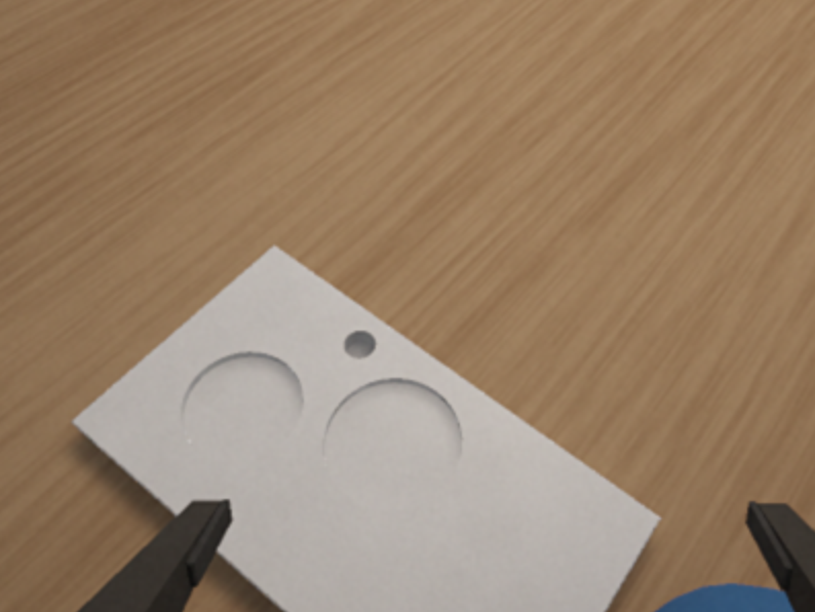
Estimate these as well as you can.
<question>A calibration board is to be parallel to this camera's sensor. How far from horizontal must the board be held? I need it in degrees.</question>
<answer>31</answer>
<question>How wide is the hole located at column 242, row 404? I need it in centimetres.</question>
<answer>3.7</answer>
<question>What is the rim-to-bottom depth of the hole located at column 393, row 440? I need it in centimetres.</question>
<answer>0.3</answer>
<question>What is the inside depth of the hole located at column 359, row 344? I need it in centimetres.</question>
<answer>0.8</answer>
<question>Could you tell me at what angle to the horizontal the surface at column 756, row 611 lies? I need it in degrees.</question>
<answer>48</answer>
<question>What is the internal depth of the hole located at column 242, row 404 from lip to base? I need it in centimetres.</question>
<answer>0.3</answer>
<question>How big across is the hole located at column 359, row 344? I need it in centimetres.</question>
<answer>1.1</answer>
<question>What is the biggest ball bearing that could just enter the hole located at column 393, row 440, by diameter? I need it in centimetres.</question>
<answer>4.2</answer>
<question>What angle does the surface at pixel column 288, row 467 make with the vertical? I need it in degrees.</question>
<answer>90</answer>
